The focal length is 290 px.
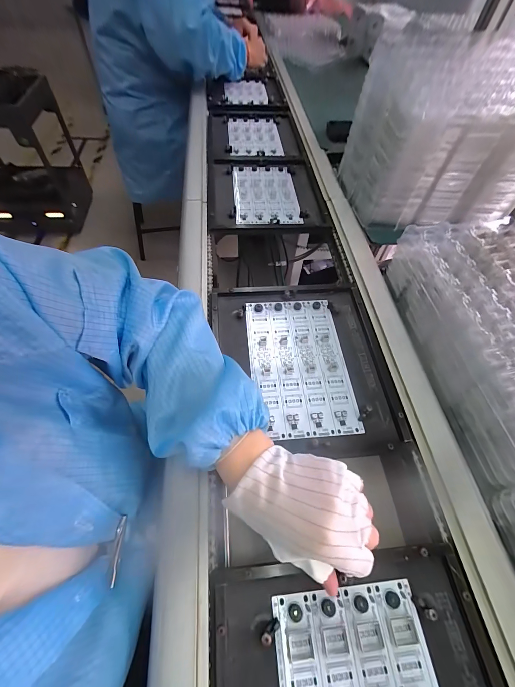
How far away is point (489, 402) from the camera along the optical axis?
0.32 metres

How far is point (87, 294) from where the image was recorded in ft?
0.81

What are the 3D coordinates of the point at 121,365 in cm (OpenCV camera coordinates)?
(-13.7, 2.2, 29.6)

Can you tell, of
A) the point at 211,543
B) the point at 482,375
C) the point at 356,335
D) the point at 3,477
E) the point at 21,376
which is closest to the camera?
the point at 3,477

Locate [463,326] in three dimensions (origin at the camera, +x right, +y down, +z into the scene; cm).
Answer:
(25.0, -2.0, 35.6)

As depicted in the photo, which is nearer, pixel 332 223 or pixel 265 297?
pixel 265 297

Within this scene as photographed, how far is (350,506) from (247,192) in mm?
611

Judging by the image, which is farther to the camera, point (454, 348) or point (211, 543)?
point (454, 348)

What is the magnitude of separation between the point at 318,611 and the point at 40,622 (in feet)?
0.71

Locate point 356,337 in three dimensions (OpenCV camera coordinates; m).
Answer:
(0.146, -0.009, 0.434)

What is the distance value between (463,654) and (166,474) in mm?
314

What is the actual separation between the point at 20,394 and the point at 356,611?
33.6cm

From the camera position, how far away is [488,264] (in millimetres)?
393

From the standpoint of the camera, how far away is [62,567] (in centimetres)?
21.9

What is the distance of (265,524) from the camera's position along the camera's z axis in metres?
0.24

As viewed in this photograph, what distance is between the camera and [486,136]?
1.478 feet

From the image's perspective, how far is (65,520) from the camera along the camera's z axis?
0.21 meters

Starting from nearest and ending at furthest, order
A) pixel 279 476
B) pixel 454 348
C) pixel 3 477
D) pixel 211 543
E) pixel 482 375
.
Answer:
pixel 3 477
pixel 279 476
pixel 211 543
pixel 482 375
pixel 454 348

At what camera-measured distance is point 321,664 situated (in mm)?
246

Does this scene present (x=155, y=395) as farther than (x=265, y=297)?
No

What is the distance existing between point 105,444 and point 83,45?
2.27 metres

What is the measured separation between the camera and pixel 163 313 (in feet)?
0.99

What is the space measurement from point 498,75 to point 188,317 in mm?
605
